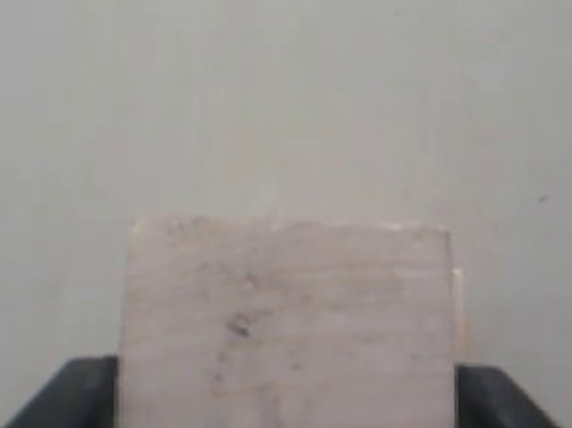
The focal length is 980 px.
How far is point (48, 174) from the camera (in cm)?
37.7
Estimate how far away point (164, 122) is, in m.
0.378
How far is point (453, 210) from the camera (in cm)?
35.7
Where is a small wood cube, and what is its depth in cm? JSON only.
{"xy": [284, 417], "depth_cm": 10.0}
